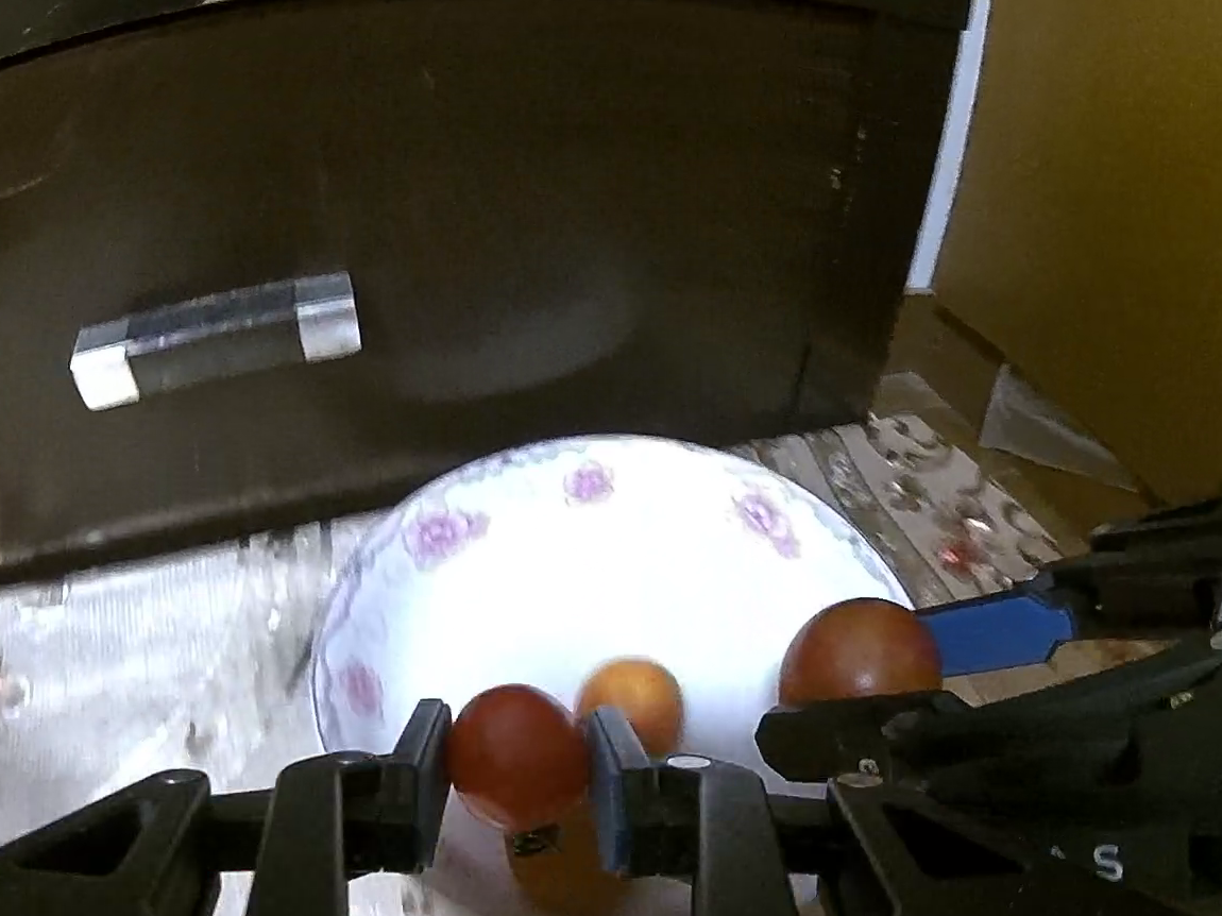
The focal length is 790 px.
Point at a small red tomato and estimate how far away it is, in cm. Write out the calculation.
Pixel: (515, 752)
Edges: (468, 704), (564, 813)
Span in pixels = sqrt((564 - 468)**2 + (813 - 704)**2) = 145 px
Physical span ~ 2.7 cm
Distance = focal length * physical span / span in pixels = 790 * 2.7 / 145 = 14.7 cm
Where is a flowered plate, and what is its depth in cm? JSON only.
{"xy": [540, 564], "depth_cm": 26.9}
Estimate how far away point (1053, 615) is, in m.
0.14
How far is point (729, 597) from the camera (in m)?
0.26
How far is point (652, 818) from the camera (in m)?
0.10
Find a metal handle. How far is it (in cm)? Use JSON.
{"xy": [132, 358], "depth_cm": 20.9}
